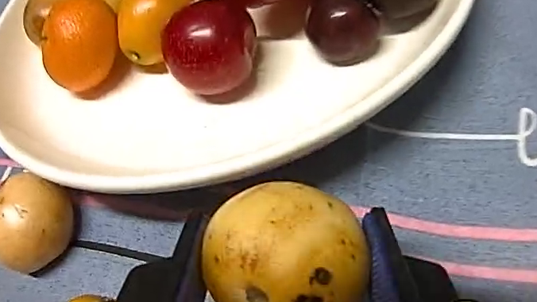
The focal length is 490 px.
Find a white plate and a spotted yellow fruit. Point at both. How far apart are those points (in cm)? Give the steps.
White plate: at (138, 149), depth ≈ 19.7 cm
Spotted yellow fruit: at (287, 261), depth ≈ 9.6 cm
Gap across the image ≈ 6.4 cm
Depth gap = 19.7 − 9.6 = 10.1 cm
Distance = √(gap across the image² + depth gap²) = √(6.4² + 10.1²) = 12.0 cm
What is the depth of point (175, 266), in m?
0.10
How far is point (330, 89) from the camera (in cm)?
19.5
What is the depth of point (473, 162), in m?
0.16
